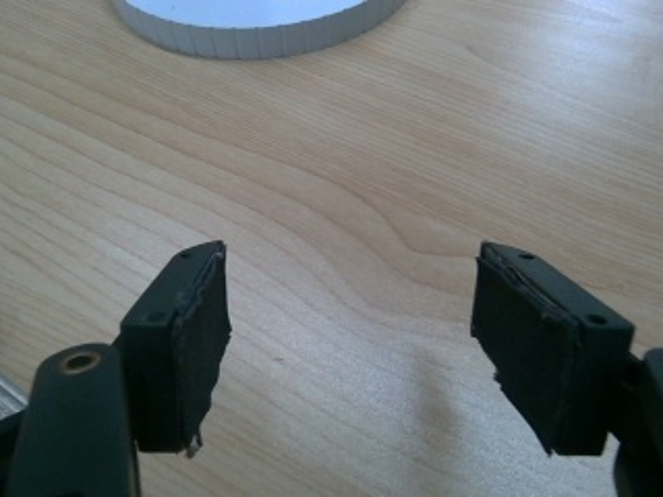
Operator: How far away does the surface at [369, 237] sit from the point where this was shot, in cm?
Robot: 15.4 centimeters
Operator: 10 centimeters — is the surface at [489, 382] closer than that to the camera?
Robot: No
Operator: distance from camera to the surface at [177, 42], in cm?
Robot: 20.2 centimeters
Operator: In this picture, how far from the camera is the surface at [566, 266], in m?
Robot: 0.148 meters
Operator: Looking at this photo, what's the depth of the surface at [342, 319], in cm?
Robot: 13.9 centimeters
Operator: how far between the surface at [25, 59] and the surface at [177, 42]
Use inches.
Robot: 2.9 inches
